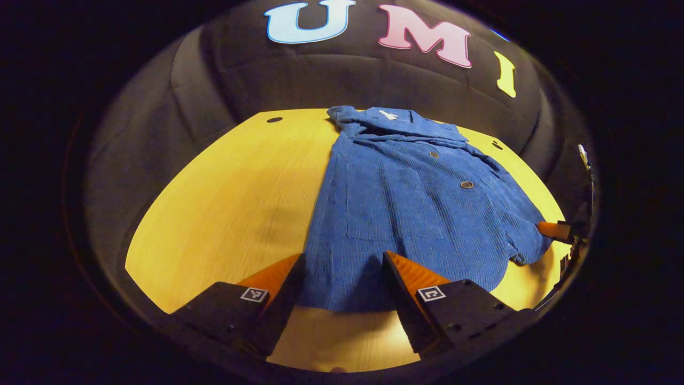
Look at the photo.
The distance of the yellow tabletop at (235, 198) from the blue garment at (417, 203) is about 27.7 centimeters.
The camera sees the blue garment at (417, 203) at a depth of 22.2 centimeters.
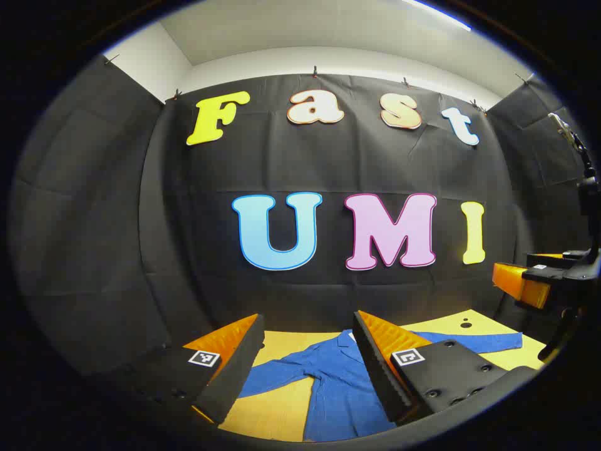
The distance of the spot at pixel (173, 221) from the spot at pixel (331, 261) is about 68.5 centimeters.
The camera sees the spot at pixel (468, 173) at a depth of 69.9 centimeters.
